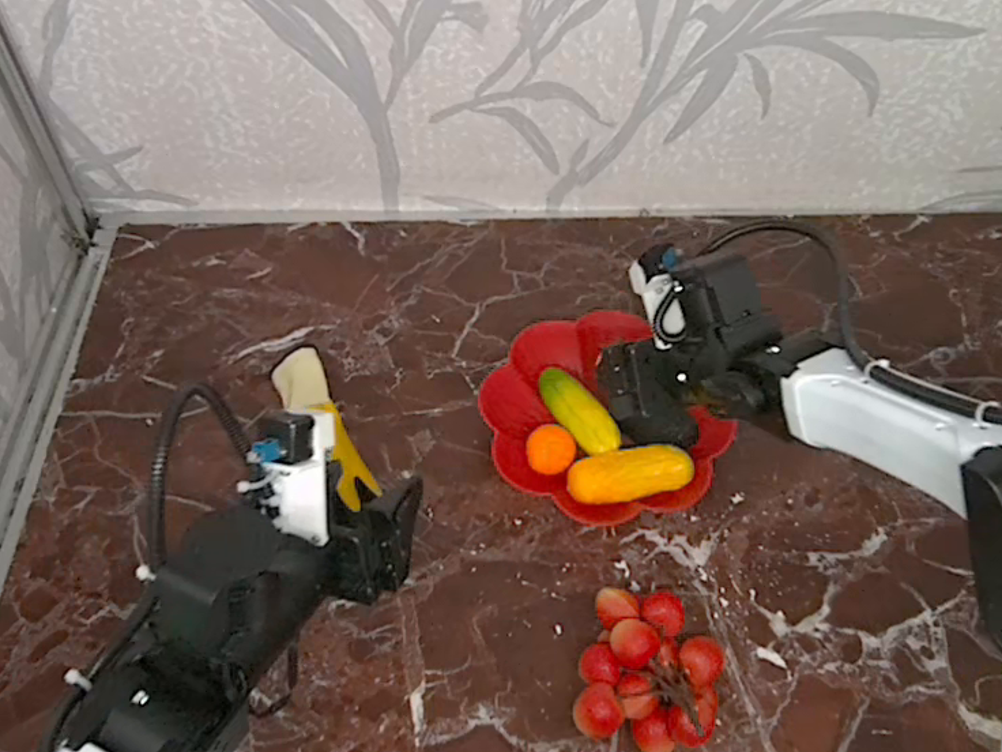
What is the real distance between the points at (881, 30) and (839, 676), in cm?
66.5
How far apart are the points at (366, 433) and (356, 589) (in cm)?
34.6
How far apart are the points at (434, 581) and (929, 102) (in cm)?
77.9
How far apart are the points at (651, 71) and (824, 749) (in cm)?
70.3
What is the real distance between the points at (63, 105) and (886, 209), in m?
0.990
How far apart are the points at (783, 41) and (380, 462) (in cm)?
62.6
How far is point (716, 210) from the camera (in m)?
1.263
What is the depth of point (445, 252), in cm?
121.2
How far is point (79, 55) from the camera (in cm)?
109.1
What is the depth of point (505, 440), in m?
0.988
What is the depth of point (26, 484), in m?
1.022
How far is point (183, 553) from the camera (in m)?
0.589
